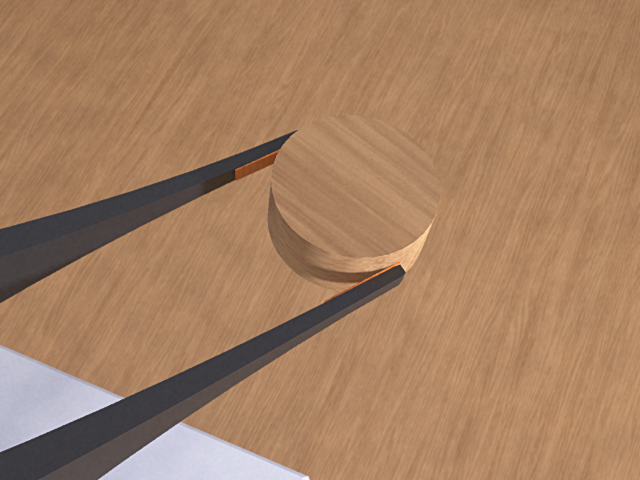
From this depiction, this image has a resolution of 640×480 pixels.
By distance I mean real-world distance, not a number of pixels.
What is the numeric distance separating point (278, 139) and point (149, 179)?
4.100ft

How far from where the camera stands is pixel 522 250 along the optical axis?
137.0cm

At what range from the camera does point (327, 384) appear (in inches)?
50.81

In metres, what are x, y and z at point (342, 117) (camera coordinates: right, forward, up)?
(0.007, 0.267, 0.036)

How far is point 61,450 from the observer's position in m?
0.21

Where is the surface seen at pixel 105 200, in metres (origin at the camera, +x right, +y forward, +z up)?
(-0.058, 0.250, 0.011)

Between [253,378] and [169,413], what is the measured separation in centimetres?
109.2

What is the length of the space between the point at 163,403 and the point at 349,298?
0.06 meters

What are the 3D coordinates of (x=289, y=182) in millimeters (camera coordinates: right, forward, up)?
(-8, 254, 16)

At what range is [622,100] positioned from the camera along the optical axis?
4.888 ft

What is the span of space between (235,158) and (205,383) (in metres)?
0.07

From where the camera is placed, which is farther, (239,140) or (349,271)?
(239,140)

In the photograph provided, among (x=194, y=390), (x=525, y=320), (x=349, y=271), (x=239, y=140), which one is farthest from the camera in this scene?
(x=239, y=140)

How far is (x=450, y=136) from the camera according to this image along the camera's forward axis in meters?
1.48

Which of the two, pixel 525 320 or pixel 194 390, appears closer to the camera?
pixel 194 390

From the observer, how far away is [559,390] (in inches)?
49.55

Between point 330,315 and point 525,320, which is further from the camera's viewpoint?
point 525,320

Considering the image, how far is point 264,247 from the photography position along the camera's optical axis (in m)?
1.41

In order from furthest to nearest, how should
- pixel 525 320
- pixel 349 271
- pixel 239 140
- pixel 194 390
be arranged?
pixel 239 140 → pixel 525 320 → pixel 349 271 → pixel 194 390

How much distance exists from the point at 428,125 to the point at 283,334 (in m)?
1.29

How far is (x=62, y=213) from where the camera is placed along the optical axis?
245 millimetres

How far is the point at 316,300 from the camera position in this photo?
4.451ft
